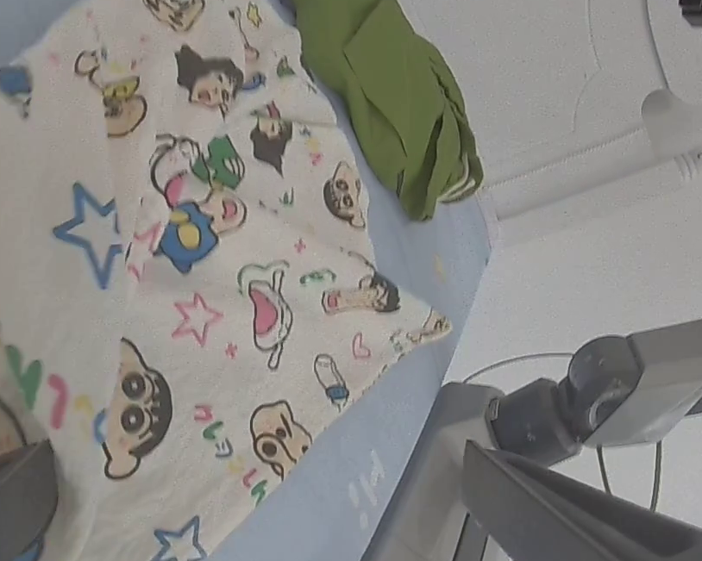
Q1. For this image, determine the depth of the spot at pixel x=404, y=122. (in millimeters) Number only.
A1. 452

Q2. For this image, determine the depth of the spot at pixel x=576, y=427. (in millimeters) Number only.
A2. 389

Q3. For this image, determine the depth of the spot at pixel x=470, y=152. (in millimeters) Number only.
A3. 572

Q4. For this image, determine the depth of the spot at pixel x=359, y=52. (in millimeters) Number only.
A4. 400

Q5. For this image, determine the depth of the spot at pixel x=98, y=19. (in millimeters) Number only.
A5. 170

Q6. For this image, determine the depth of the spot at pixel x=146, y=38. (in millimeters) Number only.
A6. 197

